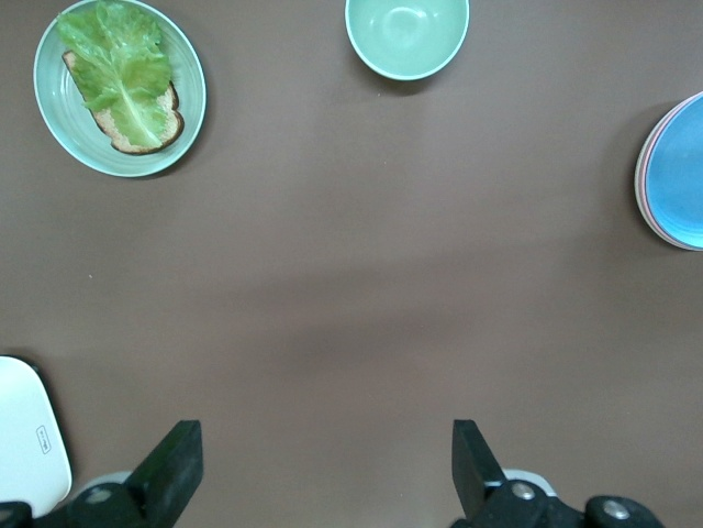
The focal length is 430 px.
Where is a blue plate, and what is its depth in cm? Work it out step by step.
Position in the image: (680, 171)
Opposite edges: (673, 117), (673, 240)
Size in the image = 240 - 117 = 123 px
Physical size ≈ 14.9 cm
Depth = focal length * physical size / size in the image = 430 * 14.9 / 123 = 52.1 cm
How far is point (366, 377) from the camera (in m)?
0.595
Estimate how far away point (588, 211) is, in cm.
55.3
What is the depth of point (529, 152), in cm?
53.8
